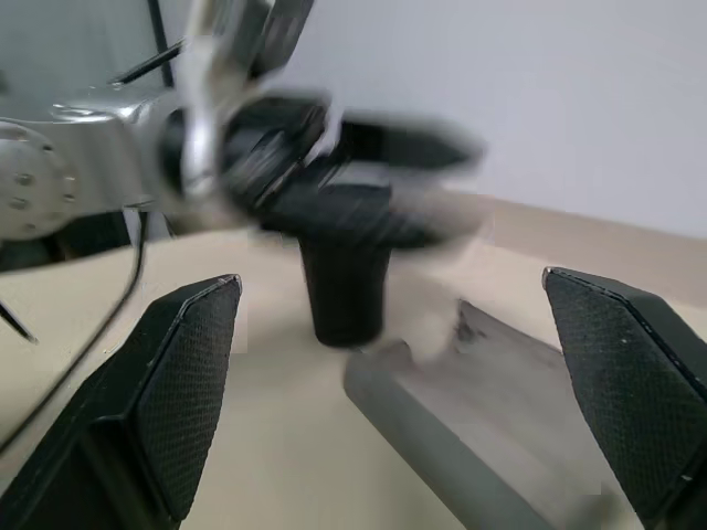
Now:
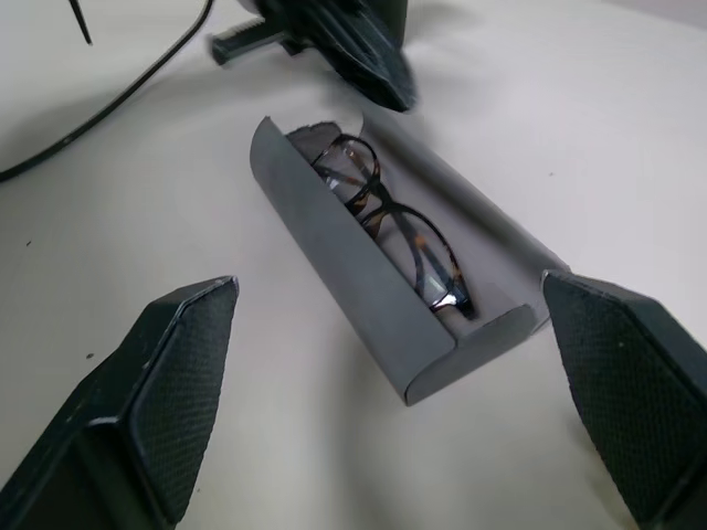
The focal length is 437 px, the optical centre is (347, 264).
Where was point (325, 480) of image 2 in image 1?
out of view
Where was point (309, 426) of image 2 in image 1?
out of view
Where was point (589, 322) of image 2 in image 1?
on the gripper
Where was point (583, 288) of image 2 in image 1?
on the gripper
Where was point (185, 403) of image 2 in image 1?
on the gripper
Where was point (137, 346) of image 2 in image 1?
on the gripper
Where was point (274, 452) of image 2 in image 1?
out of view
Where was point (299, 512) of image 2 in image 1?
out of view
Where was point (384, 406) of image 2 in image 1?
out of view
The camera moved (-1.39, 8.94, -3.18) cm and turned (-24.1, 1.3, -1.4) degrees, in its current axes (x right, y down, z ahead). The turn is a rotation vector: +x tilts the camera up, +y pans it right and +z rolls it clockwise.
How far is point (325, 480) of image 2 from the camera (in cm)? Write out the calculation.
In image 1: out of view, so can't triangulate
Depth: about 14.2 cm
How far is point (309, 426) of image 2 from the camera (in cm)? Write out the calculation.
In image 1: out of view, so can't triangulate
Depth: about 15.5 cm
